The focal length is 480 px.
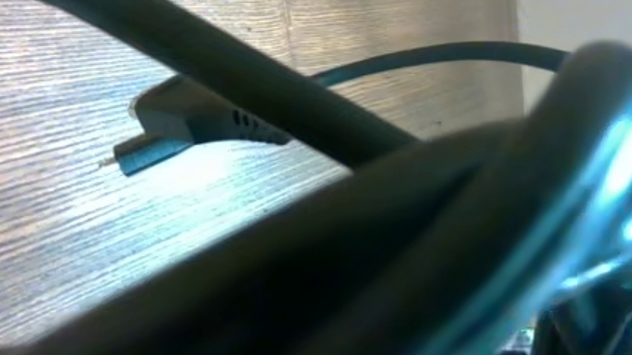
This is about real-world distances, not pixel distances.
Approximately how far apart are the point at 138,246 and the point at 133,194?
25 mm

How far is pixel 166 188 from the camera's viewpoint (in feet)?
0.79

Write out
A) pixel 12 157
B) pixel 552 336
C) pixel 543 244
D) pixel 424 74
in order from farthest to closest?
1. pixel 424 74
2. pixel 12 157
3. pixel 552 336
4. pixel 543 244

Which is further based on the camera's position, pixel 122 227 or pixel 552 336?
pixel 122 227

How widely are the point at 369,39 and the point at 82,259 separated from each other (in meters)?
0.26

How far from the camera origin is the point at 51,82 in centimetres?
20.1

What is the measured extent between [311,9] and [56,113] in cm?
18.1

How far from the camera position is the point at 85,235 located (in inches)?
8.30

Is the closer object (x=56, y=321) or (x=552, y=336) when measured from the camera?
(x=552, y=336)

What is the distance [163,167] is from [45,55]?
69 mm

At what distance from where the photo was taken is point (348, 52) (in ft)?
1.17

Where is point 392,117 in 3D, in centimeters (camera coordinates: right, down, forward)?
(6.5, -5.0, 40.4)

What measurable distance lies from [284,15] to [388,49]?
123mm

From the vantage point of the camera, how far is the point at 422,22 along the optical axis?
0.45m

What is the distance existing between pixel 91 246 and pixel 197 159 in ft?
0.23

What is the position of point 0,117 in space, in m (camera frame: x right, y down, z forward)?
(-0.119, -0.022, 0.188)

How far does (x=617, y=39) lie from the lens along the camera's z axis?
601 mm

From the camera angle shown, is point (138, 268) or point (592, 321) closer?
point (592, 321)

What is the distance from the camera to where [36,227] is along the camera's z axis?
0.20m

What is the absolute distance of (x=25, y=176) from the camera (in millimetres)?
194

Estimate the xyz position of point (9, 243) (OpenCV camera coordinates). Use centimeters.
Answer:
(-11.8, 2.6, 18.9)

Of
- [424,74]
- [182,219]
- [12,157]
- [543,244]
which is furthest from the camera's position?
[424,74]

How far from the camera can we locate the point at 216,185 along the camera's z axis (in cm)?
26.5
